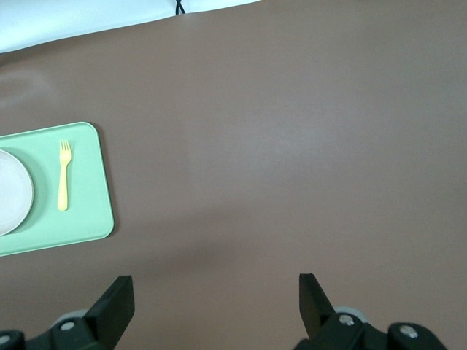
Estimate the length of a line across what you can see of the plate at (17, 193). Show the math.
Real size: about 15.0 cm
Opposite edges: (16, 159), (16, 227)
Apparent size = 227 - 159 = 68 px
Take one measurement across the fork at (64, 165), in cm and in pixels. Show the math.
Real size: about 15.7 cm
Opposite edges: (63, 210), (65, 141)
Apparent size = sqrt((65 - 63)^2 + (210 - 141)^2) = 69 px
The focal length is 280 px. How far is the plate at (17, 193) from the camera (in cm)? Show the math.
Depth = focal length * real size / apparent size = 280 * 15.0 / 68 = 61.8 cm
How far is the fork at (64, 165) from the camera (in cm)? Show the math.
Depth = focal length * real size / apparent size = 280 * 15.7 / 69 = 63.7 cm
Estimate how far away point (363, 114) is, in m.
0.624
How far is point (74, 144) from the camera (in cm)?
63.2
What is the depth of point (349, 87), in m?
0.623
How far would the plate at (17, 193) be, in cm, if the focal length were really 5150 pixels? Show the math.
Depth = focal length * real size / apparent size = 5150 * 15.0 / 68 = 1136.0 cm
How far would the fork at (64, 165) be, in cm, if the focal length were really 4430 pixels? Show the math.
Depth = focal length * real size / apparent size = 4430 * 15.7 / 69 = 1008.0 cm
